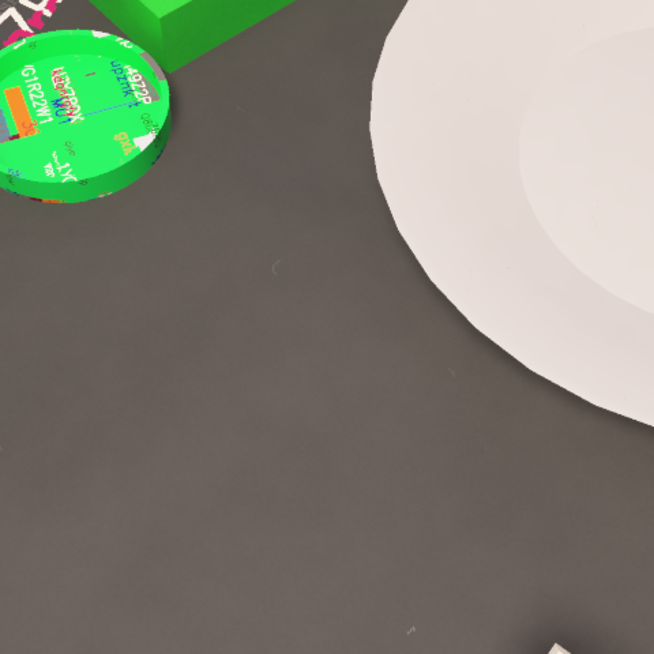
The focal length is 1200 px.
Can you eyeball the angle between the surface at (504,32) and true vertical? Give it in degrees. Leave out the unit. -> 66
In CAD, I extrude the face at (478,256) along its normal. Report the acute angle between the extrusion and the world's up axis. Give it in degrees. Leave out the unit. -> 24
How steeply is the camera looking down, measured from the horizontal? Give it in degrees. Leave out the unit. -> 58
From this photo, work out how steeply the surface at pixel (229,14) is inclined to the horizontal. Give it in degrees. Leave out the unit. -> 90
